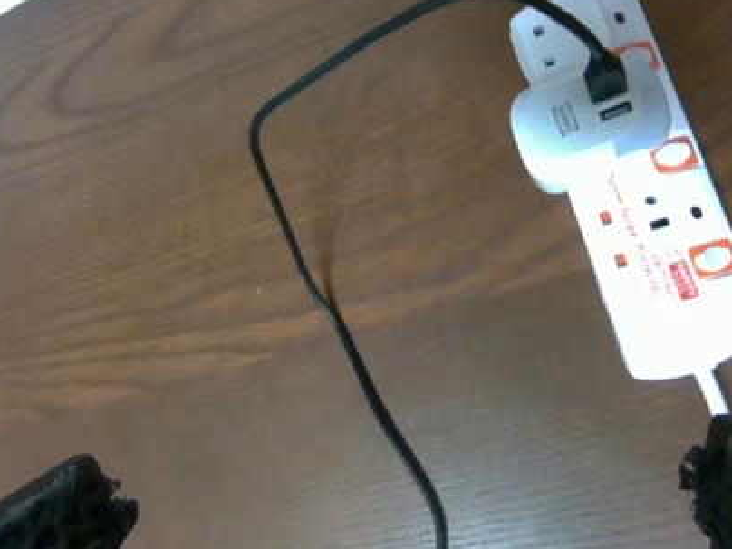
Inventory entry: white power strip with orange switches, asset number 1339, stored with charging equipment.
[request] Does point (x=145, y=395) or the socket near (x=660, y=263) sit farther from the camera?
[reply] Point (x=145, y=395) is the more distant one.
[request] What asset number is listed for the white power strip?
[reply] The listed asset number is 1339.
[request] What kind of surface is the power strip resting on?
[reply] It is resting on a brown surface with a wood grain pattern.
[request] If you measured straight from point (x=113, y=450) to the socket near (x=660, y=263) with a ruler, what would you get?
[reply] About 36.7 centimeters.
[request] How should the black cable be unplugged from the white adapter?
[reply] Grip the connector, don't pull the cord.
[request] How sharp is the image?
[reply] Slightly soft and blurry.
